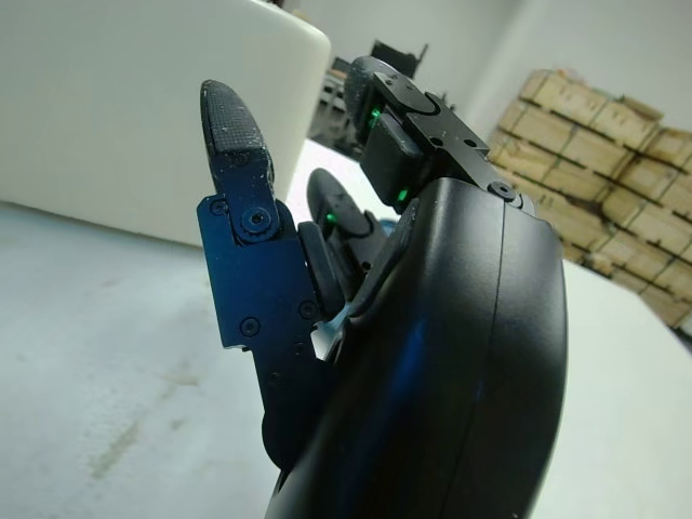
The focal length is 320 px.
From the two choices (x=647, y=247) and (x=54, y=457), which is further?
(x=647, y=247)

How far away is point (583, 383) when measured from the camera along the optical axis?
11.97 inches

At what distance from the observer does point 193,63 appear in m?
0.17

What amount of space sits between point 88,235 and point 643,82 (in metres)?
3.98

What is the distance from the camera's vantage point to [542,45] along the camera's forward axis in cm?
287.3

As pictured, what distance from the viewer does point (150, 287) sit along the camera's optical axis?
0.20m

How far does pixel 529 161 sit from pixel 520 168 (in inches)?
3.31

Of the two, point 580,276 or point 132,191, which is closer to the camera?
point 132,191

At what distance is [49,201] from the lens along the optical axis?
20.2 cm

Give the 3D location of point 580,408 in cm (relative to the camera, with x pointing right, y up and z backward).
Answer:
(20.9, -13.2, -27.2)

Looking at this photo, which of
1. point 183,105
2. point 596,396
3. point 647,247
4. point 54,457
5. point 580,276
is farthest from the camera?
point 647,247

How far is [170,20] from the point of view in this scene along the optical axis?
0.518ft

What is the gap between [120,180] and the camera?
7.74 inches

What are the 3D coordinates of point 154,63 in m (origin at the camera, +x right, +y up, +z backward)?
(-0.093, 0.098, -0.166)

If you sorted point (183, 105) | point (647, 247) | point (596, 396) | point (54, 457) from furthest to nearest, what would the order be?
point (647, 247) > point (596, 396) > point (183, 105) > point (54, 457)

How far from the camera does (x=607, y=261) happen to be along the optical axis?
2702 millimetres

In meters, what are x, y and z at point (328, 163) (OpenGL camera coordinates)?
(-0.010, 0.157, -0.568)

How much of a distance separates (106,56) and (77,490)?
19.6cm

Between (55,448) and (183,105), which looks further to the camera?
(183,105)

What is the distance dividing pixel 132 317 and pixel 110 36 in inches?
5.76

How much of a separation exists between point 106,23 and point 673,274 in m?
3.93

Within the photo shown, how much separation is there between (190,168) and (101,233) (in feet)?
0.27

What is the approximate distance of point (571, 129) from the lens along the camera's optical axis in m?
2.73
